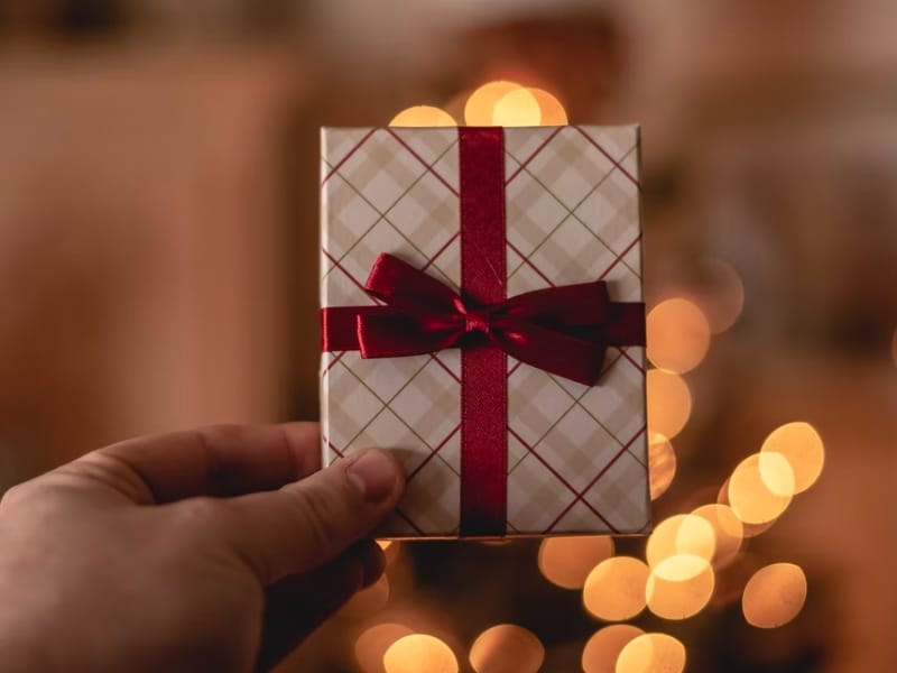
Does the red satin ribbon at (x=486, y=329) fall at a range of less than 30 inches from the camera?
yes

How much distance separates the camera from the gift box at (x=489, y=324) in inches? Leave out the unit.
15.8

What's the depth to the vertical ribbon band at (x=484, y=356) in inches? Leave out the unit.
16.0

